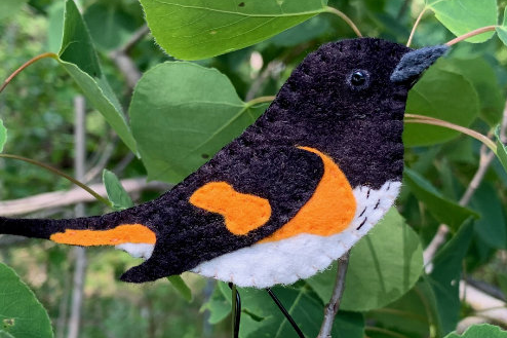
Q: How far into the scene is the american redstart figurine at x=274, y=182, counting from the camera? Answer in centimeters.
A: 20.1 cm.
